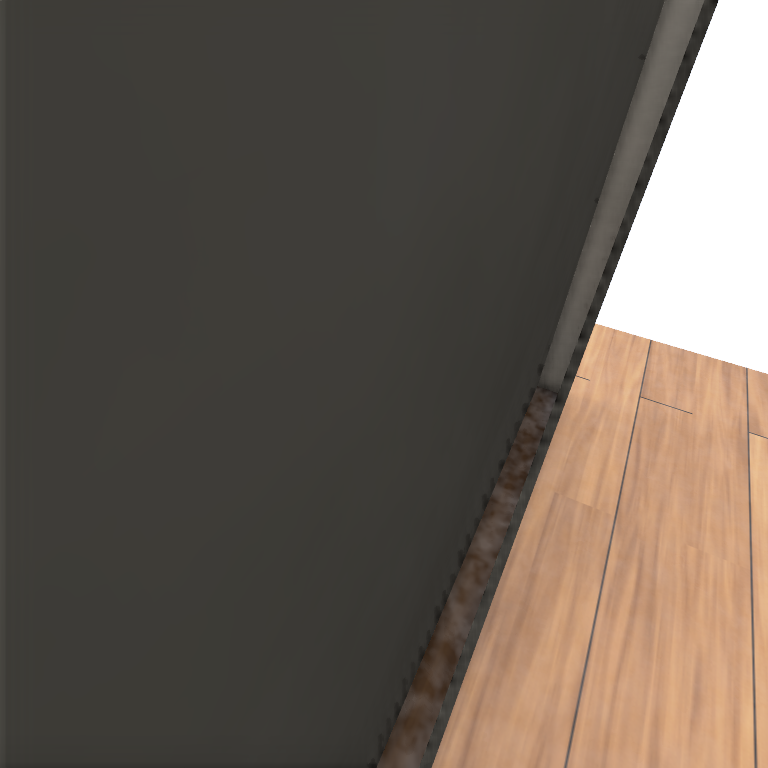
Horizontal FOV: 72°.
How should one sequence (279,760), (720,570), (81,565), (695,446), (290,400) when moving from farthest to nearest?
(695,446) → (720,570) → (279,760) → (290,400) → (81,565)

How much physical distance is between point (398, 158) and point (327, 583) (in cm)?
16.6

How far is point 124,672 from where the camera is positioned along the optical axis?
0.106m

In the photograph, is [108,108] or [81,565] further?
[81,565]

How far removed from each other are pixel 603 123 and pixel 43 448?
0.725m

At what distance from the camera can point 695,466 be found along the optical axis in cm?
130.8

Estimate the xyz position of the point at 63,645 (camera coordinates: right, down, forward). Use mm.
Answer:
(-53, 44, 87)

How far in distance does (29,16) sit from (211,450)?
0.245ft

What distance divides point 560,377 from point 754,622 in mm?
686

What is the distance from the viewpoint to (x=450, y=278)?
0.233m

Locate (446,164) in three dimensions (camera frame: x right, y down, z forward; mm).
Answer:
(21, -75, 178)

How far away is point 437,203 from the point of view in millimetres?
183

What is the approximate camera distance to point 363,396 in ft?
0.593

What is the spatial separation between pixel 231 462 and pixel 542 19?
0.756 feet

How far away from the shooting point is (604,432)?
4.529 feet

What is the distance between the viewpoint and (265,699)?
0.196m

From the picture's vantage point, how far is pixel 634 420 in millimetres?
1417

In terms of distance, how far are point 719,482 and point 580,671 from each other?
631 millimetres

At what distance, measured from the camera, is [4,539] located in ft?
0.230

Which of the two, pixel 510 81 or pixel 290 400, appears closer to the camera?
pixel 290 400

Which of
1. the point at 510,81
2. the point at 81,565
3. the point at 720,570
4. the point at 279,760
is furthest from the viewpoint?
the point at 720,570

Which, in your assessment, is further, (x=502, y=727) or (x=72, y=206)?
(x=502, y=727)

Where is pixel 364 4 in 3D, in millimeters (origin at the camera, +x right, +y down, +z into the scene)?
(-4, -75, 103)
